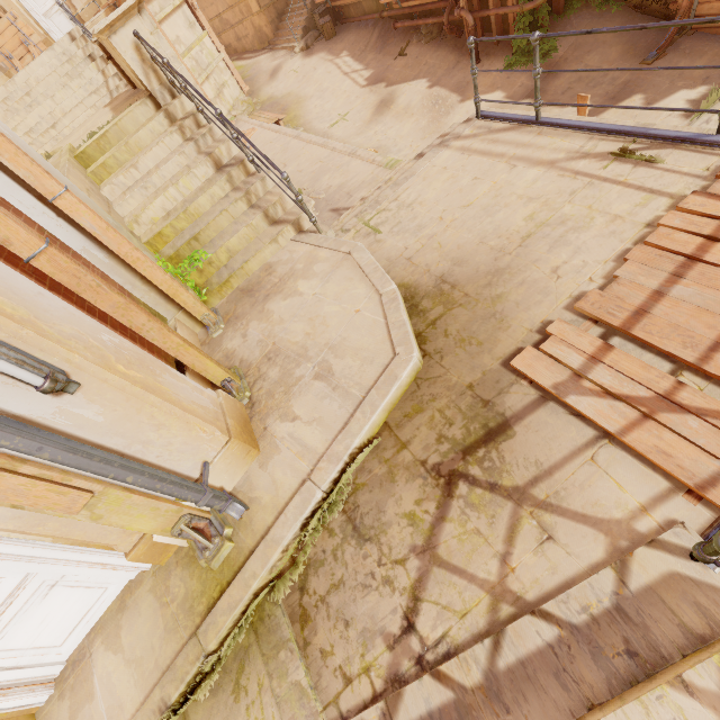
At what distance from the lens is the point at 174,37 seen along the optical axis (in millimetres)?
14695

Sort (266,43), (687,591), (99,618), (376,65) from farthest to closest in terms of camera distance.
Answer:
(266,43) → (376,65) → (99,618) → (687,591)

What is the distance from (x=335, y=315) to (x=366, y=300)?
0.40m

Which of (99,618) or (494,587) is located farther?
(99,618)

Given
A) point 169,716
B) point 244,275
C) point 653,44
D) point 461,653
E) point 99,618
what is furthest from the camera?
point 653,44

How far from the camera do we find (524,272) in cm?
366

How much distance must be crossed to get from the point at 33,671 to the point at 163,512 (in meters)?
1.85

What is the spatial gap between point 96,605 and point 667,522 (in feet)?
15.6

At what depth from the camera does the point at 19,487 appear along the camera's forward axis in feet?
7.32

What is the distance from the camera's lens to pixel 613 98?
9.13 m

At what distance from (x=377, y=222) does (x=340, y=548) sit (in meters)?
4.24

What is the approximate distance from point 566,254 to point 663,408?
1745 mm

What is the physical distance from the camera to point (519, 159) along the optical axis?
4.63 m

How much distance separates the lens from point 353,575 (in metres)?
2.84

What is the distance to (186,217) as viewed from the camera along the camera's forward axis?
5.96 meters

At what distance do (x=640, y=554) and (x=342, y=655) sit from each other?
2.10 m

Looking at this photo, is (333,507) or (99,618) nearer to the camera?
(333,507)

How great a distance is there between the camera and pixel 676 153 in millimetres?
3637

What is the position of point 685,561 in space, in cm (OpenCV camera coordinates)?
(188, 117, 208)

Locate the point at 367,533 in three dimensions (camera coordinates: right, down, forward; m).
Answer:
(0.06, 1.43, 2.97)

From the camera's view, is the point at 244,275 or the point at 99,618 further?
the point at 244,275

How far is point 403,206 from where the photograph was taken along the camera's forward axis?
5.17m

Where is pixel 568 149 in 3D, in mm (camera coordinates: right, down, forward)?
(2516, -2543, 4340)
